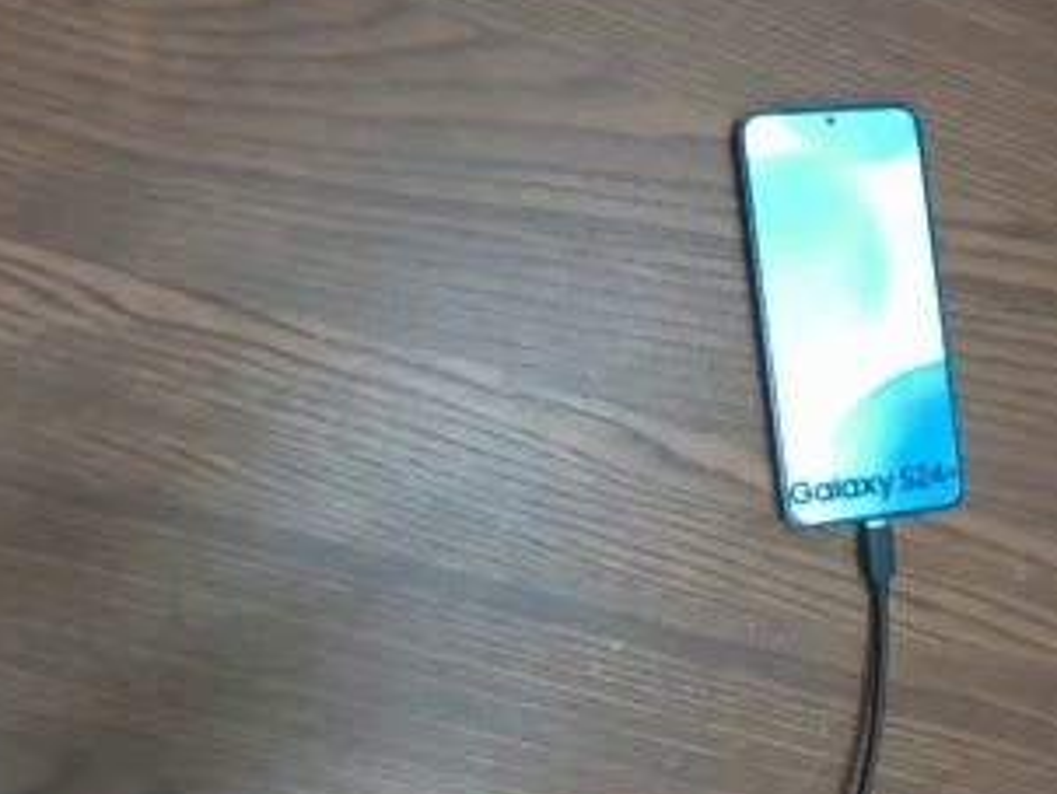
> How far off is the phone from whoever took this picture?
17 inches
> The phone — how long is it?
6 inches
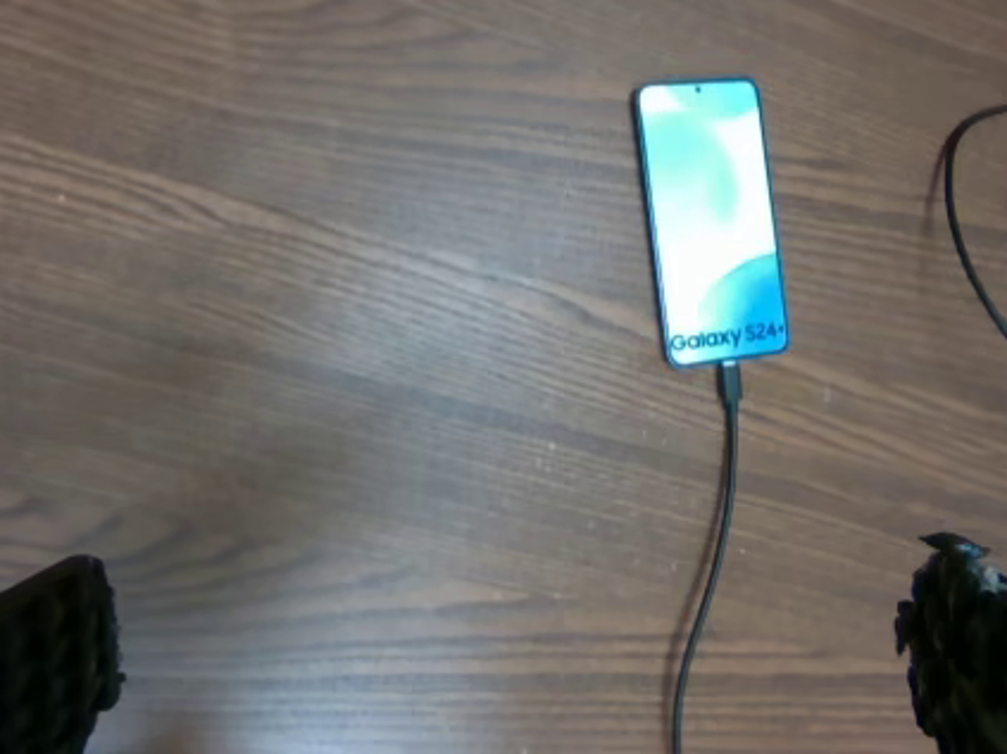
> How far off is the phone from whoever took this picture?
17 inches
